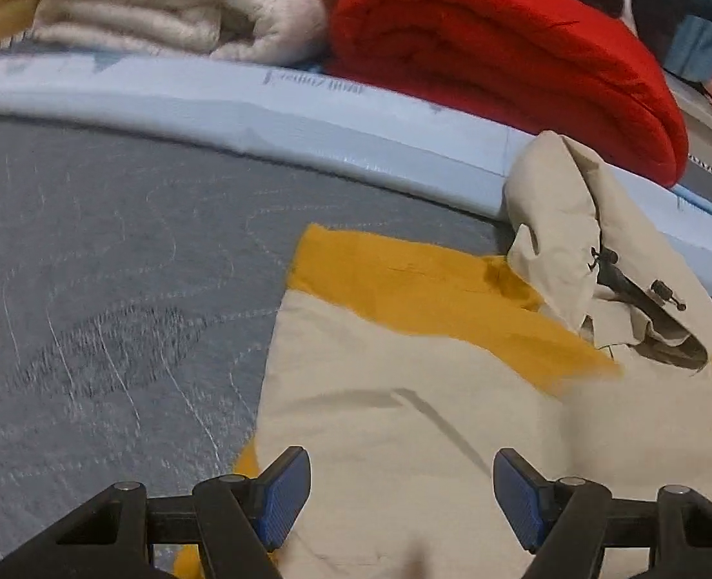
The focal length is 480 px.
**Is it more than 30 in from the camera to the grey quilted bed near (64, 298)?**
No.

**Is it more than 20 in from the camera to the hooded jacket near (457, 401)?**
No.

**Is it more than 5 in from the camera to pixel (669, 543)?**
No.

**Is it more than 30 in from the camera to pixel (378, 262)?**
No.

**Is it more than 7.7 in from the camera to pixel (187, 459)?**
Yes.

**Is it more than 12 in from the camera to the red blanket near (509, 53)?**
Yes.

